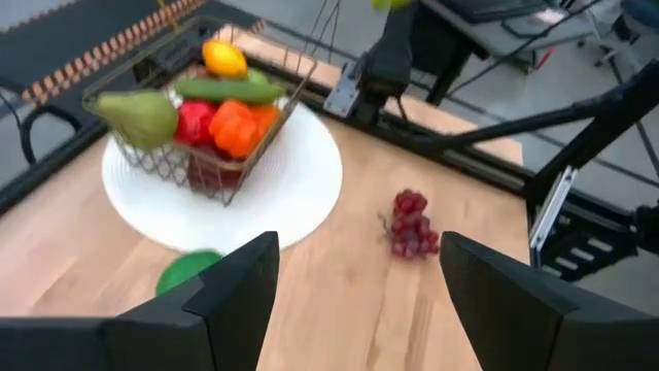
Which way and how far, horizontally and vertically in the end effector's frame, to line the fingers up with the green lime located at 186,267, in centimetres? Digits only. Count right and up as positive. -17.3, -15.4
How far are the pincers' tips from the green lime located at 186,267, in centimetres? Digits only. 32.1
